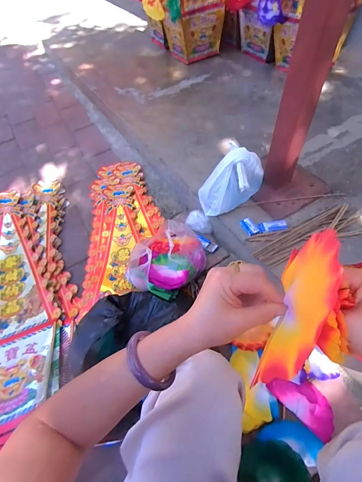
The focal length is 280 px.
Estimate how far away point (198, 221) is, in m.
1.062
